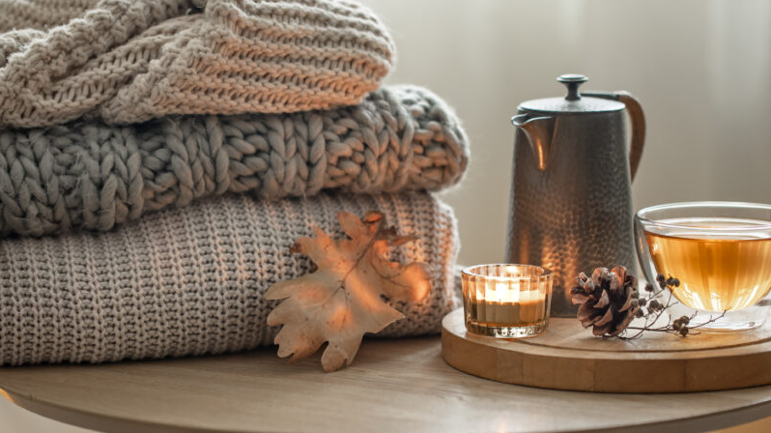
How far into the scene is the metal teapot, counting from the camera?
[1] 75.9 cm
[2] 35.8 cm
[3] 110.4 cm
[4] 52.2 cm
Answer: [3]
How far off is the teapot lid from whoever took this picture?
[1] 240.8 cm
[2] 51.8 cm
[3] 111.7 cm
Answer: [3]
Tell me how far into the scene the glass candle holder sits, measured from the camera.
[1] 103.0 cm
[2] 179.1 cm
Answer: [1]
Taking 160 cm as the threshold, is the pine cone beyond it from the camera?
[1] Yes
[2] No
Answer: [2]
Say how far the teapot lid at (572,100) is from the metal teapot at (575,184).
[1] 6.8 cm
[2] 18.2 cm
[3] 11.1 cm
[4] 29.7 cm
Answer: [1]
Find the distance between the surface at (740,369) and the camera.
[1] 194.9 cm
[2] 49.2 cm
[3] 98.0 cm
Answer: [3]
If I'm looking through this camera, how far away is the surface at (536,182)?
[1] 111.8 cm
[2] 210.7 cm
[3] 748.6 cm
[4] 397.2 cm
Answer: [1]
